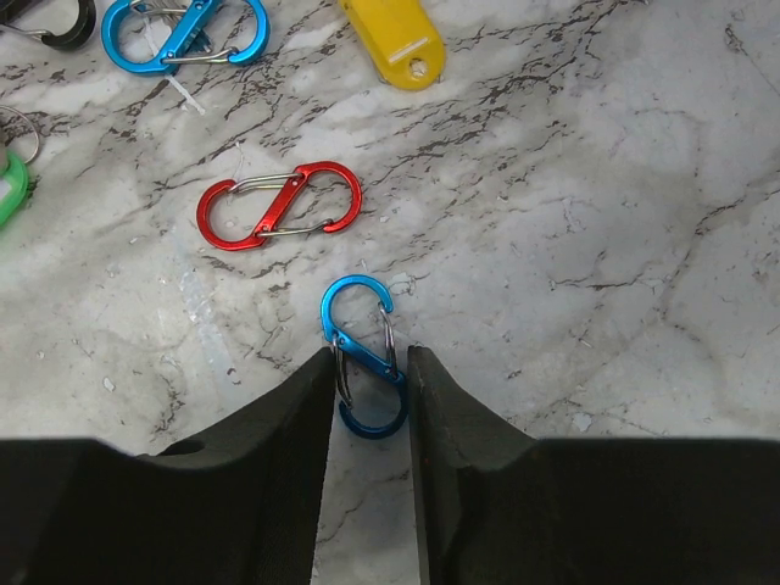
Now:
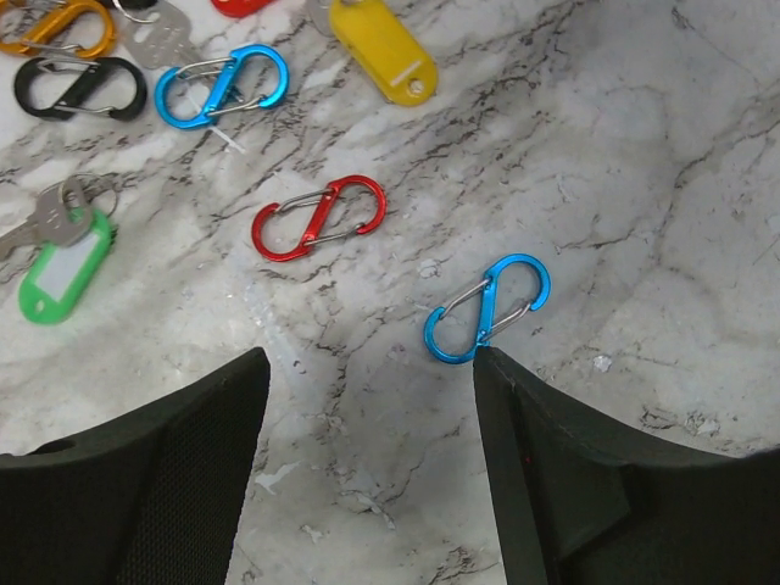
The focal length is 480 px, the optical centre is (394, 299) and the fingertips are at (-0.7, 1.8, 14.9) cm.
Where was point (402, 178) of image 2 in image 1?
[386, 174]
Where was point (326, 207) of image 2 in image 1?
[290, 194]
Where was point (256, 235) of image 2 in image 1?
[202, 215]
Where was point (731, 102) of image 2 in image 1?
[774, 147]
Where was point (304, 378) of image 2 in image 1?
[237, 389]
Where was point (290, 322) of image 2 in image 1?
[230, 322]
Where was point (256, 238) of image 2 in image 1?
[202, 218]
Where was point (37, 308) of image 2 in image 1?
out of view
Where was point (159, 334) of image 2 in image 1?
[72, 313]
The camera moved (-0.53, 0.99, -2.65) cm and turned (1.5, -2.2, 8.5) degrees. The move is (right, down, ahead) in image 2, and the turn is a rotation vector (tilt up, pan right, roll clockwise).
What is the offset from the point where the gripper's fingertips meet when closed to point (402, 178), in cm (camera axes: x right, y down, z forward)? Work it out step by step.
Same point in image 1: (386, 174)
Lens distortion: small
Without the rotation = (386, 174) rotated by (-1.5, 2.2, -8.5) degrees = (387, 189)
Shift in x = 387 - 402 = -15 px
Pixels from centre = 387 - 394 = -7 px
Depth = (focal length × move right - pixels from centre × move ahead) / shift = (480 × (-0.53) - (-7) × (-2.65)) / (-15) = (-254.4 - 18.55) / (-15) = -272.95 / (-15) = 18.2 cm
Right of the camera = (x - centre x) × depth / focal length = (402 - 394) × 18.2 / 480 = 0.3 cm
Down from the camera = (y - centre y) × depth / focal length = (178 - 299) × 18.2 / 480 = -4.6 cm
Offset = (right, down, depth) - fingertips = (0.3, -4.6, 18.2) - (-0.7, 1.8, 14.9) = (1.0, -6.4, 3.3) cm
Would closing now pinch that exact spot? no
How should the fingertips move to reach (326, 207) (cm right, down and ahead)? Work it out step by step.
Same point in image 1: (290, 194)
Lens distortion: small
Without the rotation = (290, 194) rotated by (-1.5, 2.2, -8.5) degrees = (296, 223)
Shift in x = 296 - 326 = -30 px
Pixels from centre = 296 - 394 = -98 px
Depth = (focal length × move right - pixels from centre × move ahead) / shift = (480 × (-0.53) - (-98) × (-2.65)) / (-30) = (-254.4 - 259.7) / (-30) = -514.1 / (-30) = 17.1 cm
Right of the camera = (x - centre x) × depth / focal length = (326 - 394) × 17.1 / 480 = -2.4 cm
Down from the camera = (y - centre y) × depth / focal length = (207 - 299) × 17.1 / 480 = -3.3 cm
Offset = (right, down, depth) - fingertips = (-2.4, -3.3, 17.1) - (-0.7, 1.8, 14.9) = (-1.7, -5.1, 2.2) cm
Would closing now pinch that exact spot? no
